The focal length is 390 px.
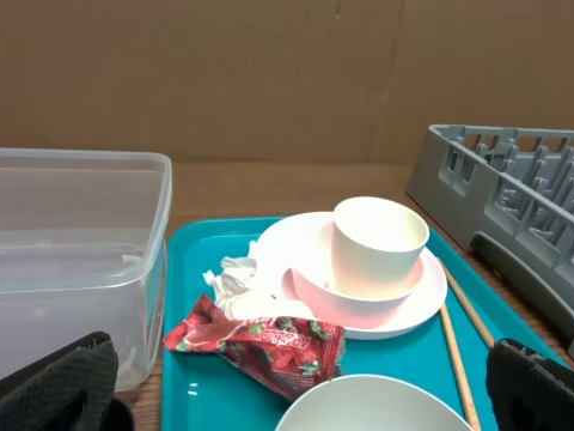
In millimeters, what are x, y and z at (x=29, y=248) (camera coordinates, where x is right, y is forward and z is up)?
(-242, 372, -31)

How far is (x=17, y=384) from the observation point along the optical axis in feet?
0.222

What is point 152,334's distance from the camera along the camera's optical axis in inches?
11.52

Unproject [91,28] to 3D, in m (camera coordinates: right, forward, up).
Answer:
(-0.244, 0.493, 0.234)

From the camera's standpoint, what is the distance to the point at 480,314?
359 mm

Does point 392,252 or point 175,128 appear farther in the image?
point 175,128

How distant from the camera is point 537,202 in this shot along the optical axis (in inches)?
14.63

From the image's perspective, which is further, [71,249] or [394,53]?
[394,53]

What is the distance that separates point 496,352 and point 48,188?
370 millimetres

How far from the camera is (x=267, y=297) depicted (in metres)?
0.298

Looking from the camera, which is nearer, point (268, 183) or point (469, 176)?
point (469, 176)

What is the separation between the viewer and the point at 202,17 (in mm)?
509

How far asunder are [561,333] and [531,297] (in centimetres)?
4.3

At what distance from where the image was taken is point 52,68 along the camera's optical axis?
20.00 inches

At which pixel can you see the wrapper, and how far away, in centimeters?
[261, 341], 24.8 centimeters

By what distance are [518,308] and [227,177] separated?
400mm

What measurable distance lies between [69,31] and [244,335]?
0.456 meters

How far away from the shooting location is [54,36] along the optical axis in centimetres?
49.0

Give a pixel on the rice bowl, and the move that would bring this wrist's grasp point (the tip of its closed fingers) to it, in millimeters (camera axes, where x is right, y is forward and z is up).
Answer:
(380, 406), offset (54, 137, -82)

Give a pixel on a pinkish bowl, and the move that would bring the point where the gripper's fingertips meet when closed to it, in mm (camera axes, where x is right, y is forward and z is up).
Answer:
(321,303), offset (24, 209, -35)
